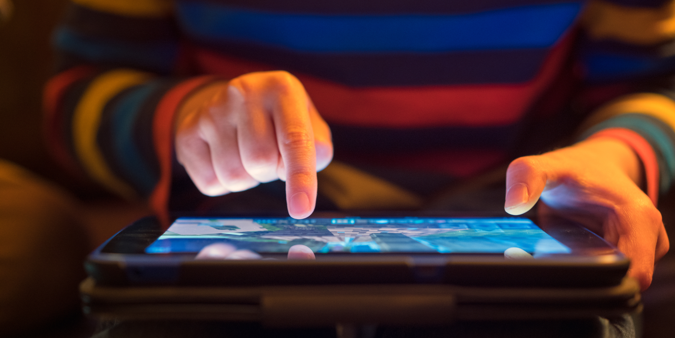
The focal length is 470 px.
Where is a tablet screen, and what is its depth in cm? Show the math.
Location: (358, 234)
Edge pixels: (158, 237), (567, 247)
Size in the image = sqrt((567 - 158)^2 + (247 - 237)^2) = 409 px
Actual size ≈ 21.6 cm
Distance from the camera = focal length * actual size / size in the image = 470 * 21.6 / 409 = 24.8 cm
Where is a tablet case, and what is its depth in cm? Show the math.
Location: (356, 301)
Edge pixels: (84, 305), (639, 301)
Size in the image = sqrt((639 - 84)^2 + (305 - 301)^2) = 555 px
Actual size ≈ 23.1 cm
Distance from the camera = focal length * actual size / size in the image = 470 * 23.1 / 555 = 19.6 cm
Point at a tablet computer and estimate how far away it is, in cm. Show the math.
Location: (361, 253)
Edge pixels: (94, 253), (628, 262)
Size in the image = sqrt((628 - 94)^2 + (262 - 253)^2) = 534 px
Actual size ≈ 24.1 cm
Distance from the camera = focal length * actual size / size in the image = 470 * 24.1 / 534 = 21.2 cm
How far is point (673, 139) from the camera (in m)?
0.334
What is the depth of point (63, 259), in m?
0.342
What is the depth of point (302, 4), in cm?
36.8
